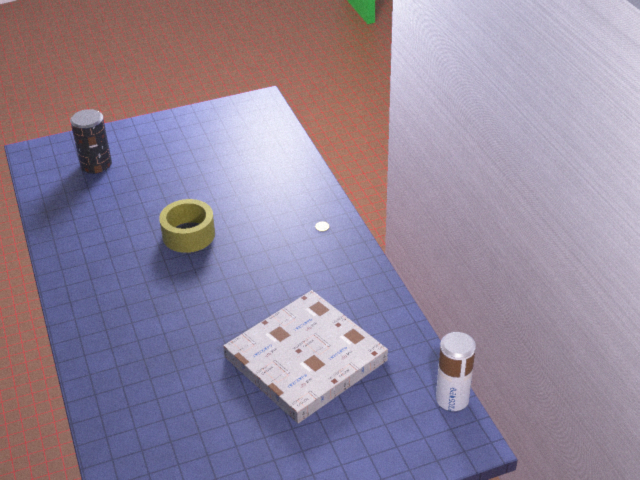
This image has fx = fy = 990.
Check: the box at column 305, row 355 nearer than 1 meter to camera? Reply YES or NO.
NO

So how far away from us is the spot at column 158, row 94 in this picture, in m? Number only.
3.73

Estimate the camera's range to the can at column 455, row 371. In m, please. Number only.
1.50

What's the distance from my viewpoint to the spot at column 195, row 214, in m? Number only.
1.91

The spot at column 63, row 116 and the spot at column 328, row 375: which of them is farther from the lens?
spot at column 63, row 116

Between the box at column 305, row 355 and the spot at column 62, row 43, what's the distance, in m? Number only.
2.80

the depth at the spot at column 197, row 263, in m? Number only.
1.84

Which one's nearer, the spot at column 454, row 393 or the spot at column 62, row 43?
spot at column 454, row 393

